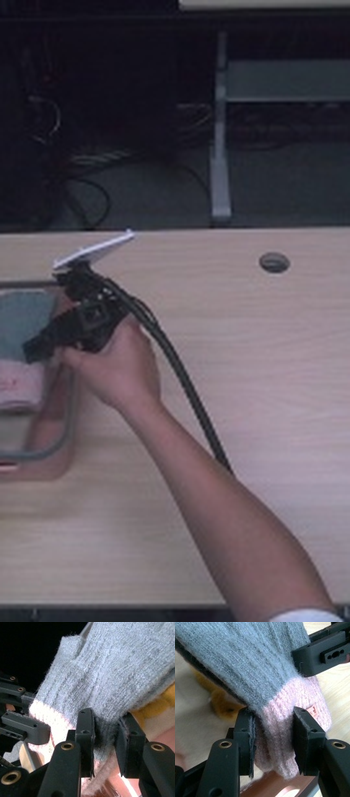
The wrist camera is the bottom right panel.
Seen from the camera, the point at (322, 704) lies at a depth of 12.8cm.
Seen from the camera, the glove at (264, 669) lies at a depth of 9.0cm.
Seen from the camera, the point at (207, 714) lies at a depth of 20.7cm.
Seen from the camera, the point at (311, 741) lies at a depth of 7.3cm.
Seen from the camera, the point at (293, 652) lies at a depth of 12.3cm.
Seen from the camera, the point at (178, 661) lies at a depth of 20.5cm.
